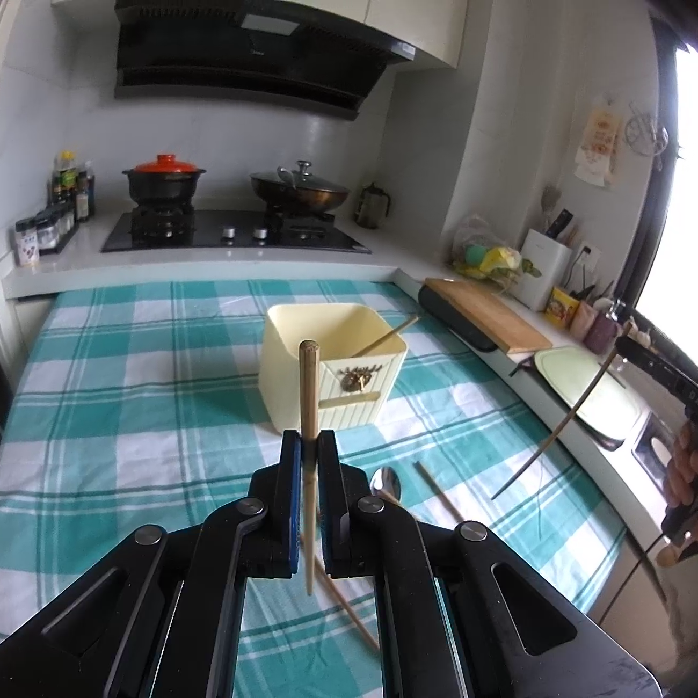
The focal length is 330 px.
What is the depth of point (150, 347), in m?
0.510
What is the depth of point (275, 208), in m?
0.988
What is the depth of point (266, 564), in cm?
6.1
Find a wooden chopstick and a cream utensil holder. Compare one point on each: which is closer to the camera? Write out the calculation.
Wooden chopstick: at (336, 595), depth ≈ 25.7 cm
Cream utensil holder: at (354, 386), depth ≈ 39.0 cm
Comparison: 25.7 < 39.0
Answer: wooden chopstick
